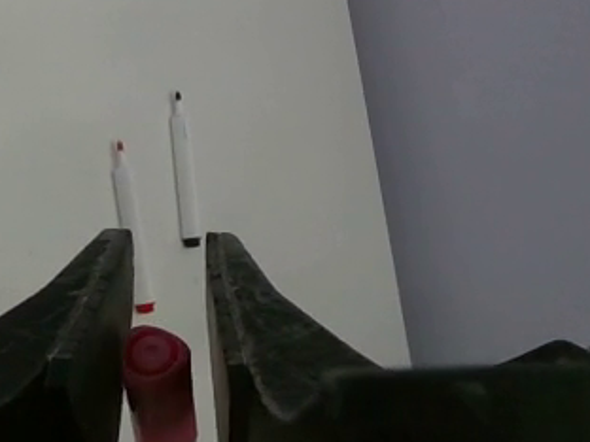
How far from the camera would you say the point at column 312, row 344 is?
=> It's 8.9 cm away.
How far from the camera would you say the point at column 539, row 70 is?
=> It's 73.5 cm away.
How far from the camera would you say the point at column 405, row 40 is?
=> It's 79.5 cm away.
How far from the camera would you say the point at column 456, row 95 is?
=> It's 77.7 cm away.
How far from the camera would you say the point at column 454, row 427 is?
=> It's 3.4 cm away.
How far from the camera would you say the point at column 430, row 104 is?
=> It's 79.2 cm away.
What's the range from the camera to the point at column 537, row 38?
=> The camera is 73.2 cm from the point at column 537, row 38.
